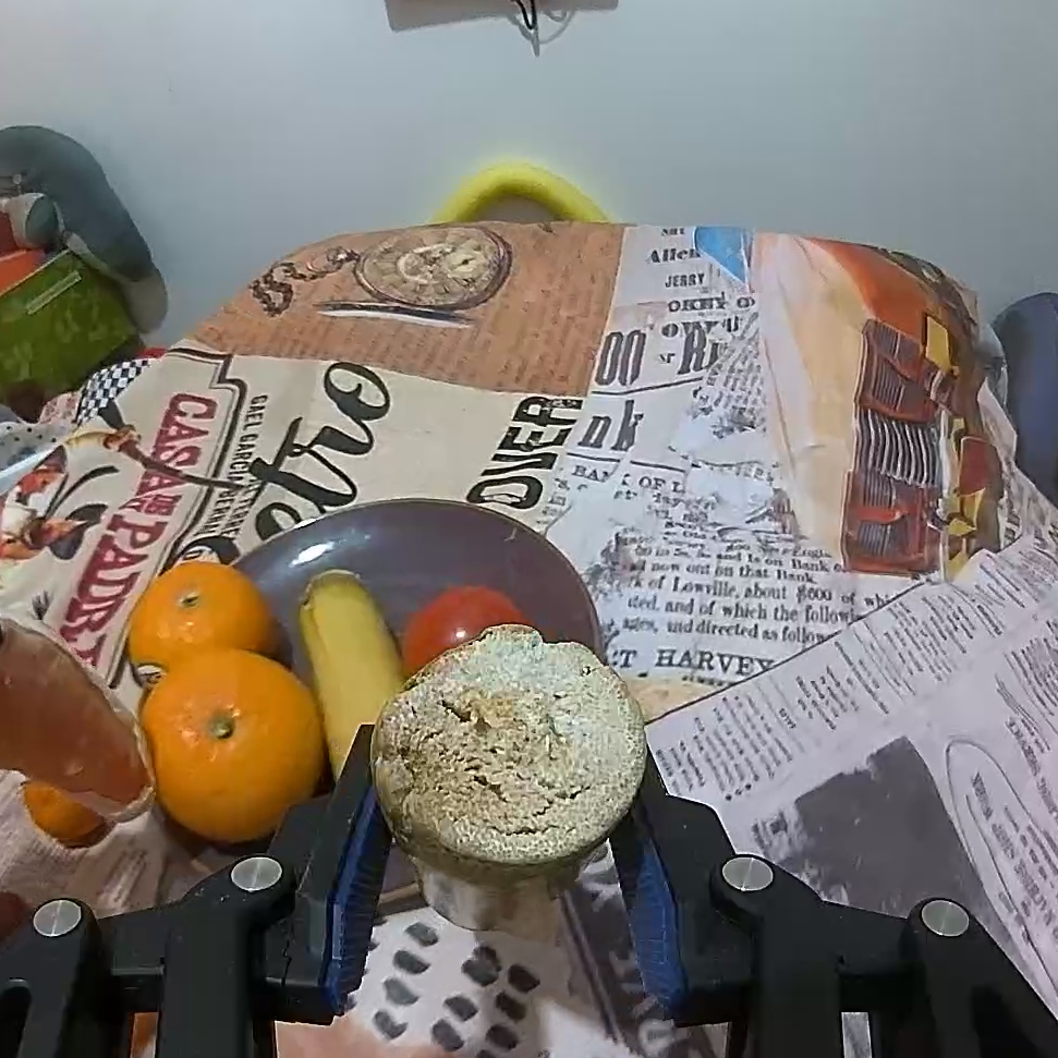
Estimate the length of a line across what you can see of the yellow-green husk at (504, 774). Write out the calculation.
Actual size: about 4.0 cm
Opposite edges: (391, 699), (604, 840)
Size in the image = sqrt((604 - 391)^2 + (840 - 699)^2) = 255 px
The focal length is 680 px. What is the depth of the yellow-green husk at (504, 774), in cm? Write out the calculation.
Depth = focal length * actual size / size in the image = 680 * 4.0 / 255 = 10.7 cm
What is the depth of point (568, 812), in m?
0.095
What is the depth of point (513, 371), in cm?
45.5
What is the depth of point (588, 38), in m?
0.885
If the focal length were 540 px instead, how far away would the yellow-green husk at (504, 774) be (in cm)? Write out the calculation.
Depth = focal length * actual size / size in the image = 540 * 4.0 / 255 = 8.5 cm
